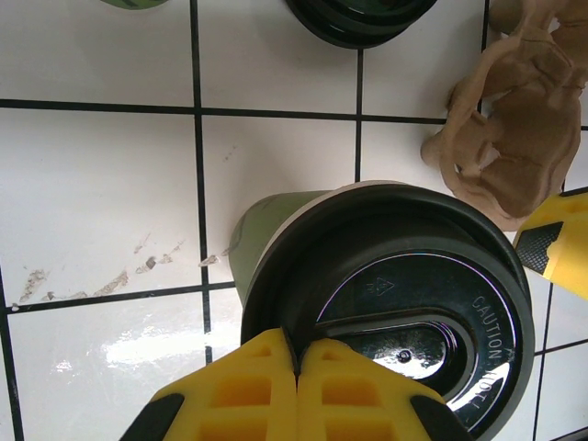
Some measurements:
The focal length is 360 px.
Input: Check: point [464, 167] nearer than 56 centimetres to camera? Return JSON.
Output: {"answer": true}
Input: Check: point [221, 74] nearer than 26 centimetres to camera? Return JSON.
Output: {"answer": true}
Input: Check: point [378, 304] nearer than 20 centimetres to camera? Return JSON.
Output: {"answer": true}
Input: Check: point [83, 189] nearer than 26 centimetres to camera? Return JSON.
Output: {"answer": true}
